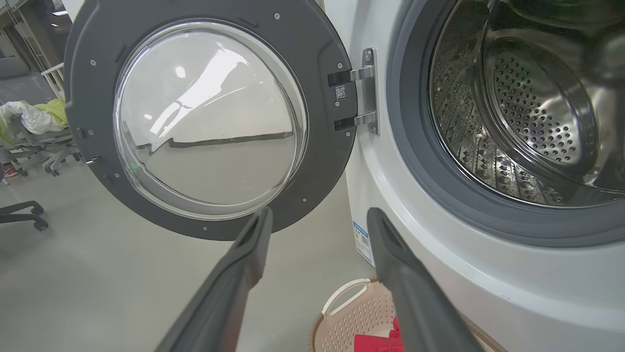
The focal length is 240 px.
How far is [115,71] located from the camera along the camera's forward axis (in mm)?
310

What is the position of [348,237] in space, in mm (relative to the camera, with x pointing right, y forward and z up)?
(107, 698, -182)

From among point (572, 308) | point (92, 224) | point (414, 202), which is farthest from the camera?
point (92, 224)

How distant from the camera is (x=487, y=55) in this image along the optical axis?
0.460 metres

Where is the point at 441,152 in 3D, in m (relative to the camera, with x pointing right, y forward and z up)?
(0.198, 0.364, 0.034)

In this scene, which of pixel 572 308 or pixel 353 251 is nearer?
pixel 572 308

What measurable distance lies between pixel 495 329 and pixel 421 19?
397mm

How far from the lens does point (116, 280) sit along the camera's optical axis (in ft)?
2.290

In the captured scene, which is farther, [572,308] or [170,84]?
[170,84]

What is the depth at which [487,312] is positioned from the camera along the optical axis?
1.001ft

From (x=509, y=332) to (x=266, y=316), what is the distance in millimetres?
439

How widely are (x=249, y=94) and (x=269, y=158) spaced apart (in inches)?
3.69

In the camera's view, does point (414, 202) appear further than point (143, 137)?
Yes

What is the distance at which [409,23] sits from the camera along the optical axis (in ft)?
0.889

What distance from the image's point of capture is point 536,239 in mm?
235

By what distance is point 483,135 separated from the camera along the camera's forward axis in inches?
19.04

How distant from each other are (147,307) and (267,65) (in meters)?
0.663

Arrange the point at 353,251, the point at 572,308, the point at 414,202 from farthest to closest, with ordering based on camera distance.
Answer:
the point at 353,251 > the point at 414,202 > the point at 572,308

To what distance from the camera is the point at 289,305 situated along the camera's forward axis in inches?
21.48

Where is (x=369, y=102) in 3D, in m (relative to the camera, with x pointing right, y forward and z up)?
(0.091, 0.379, 0.114)

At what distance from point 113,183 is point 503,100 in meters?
0.720

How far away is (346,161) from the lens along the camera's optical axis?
423 millimetres

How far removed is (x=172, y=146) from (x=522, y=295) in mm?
471
